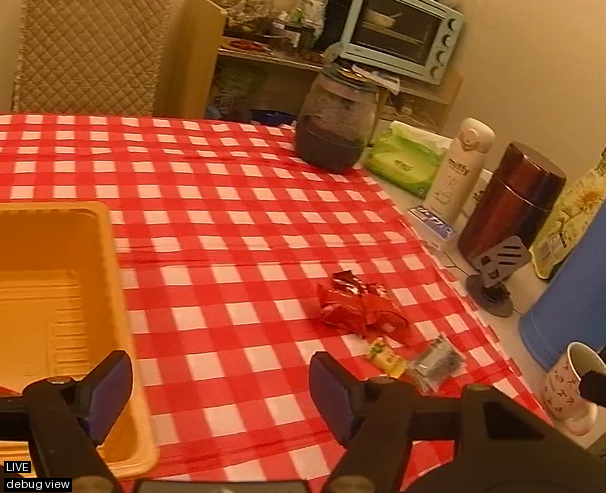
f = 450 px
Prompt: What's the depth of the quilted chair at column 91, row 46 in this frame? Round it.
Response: 107 cm

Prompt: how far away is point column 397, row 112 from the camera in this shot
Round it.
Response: 149 cm

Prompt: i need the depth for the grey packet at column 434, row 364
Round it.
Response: 44 cm

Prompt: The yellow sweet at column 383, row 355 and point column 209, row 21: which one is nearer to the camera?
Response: the yellow sweet at column 383, row 355

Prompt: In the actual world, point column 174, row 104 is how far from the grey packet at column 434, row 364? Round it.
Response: 127 cm

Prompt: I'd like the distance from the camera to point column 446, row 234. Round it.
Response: 67 cm

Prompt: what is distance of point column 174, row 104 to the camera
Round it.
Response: 141 cm

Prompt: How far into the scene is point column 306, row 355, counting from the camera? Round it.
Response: 42 cm

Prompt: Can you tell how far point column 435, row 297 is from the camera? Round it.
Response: 57 cm

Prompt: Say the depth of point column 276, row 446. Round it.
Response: 33 cm

